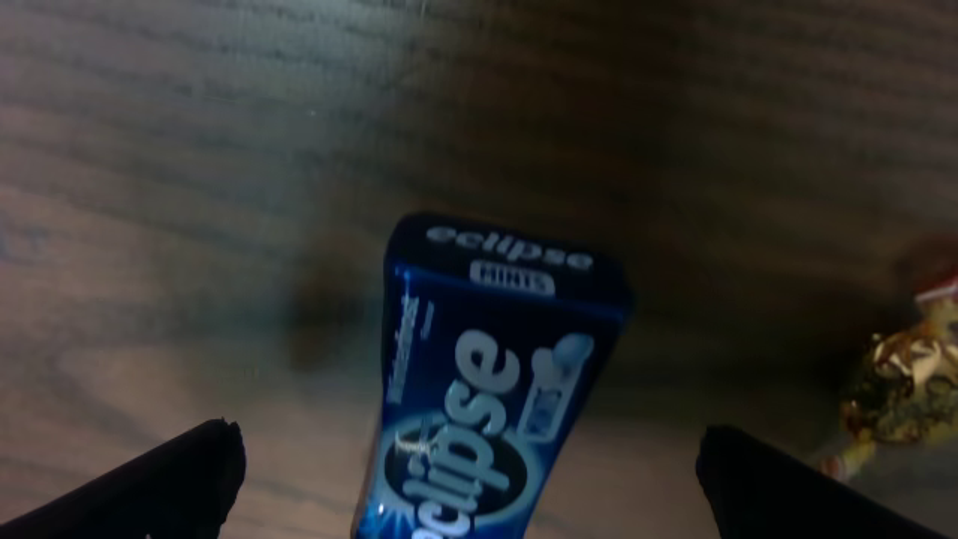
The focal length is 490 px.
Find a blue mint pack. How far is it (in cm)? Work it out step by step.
Position in the image: (494, 404)
Endpoints: (382, 374), (586, 398)
Apparent span = √((586 - 382)² + (398 - 374)²) = 205 px
True span ≈ 3.3 cm
Distance = focal length · true span / apparent span = 490 · 3.3 / 205 = 7.9 cm
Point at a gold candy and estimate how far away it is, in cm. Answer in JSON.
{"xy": [898, 381], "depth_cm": 8.6}
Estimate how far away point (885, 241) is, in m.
0.089
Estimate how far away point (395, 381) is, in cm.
8.1
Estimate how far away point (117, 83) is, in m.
0.084
